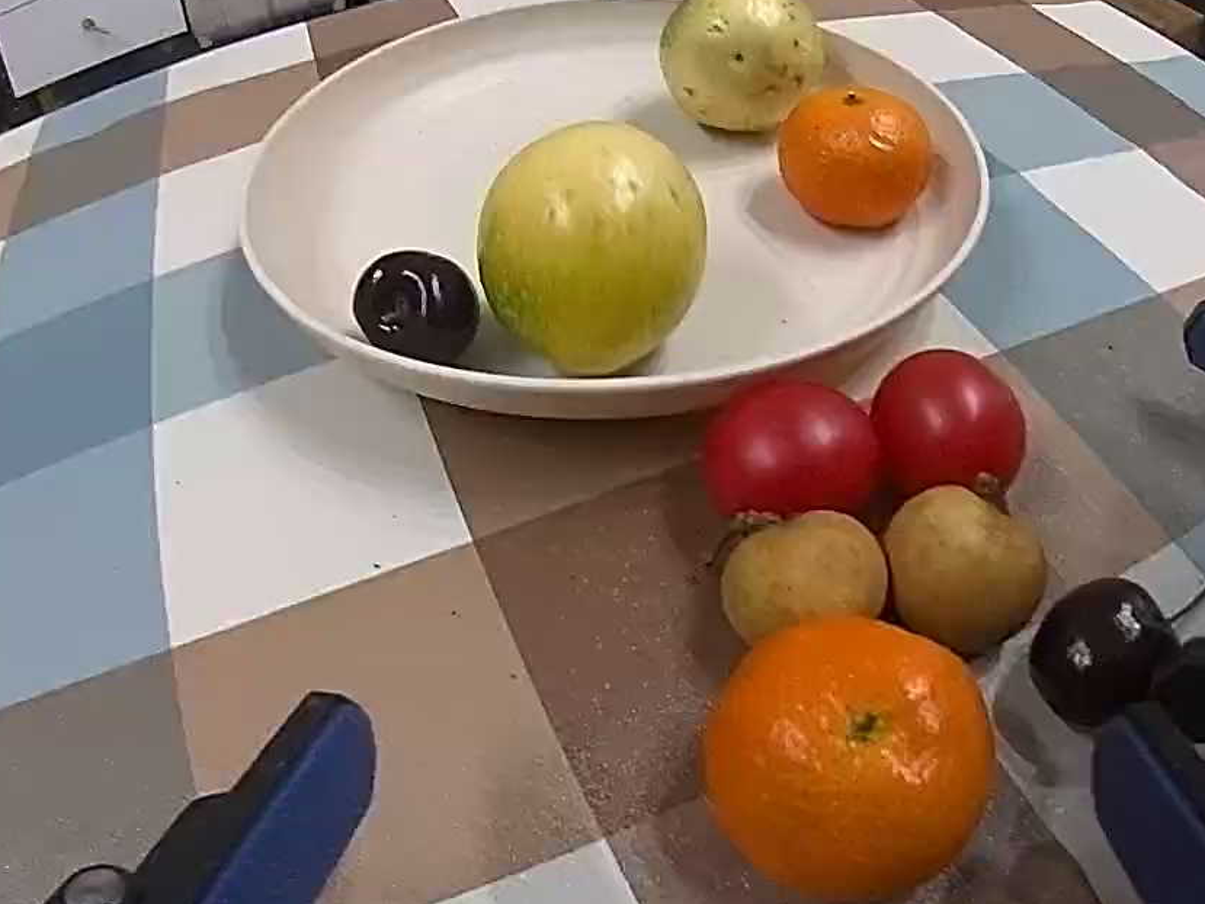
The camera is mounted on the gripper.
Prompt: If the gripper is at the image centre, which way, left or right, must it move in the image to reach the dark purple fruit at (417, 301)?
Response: left

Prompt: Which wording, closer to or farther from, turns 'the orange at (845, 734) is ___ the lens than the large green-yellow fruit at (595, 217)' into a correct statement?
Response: closer to

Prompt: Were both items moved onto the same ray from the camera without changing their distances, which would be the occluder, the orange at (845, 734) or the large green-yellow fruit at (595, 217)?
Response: the orange

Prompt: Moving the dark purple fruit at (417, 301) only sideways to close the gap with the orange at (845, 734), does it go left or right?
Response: right

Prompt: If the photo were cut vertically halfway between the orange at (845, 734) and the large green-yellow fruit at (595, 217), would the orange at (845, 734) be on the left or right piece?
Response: right

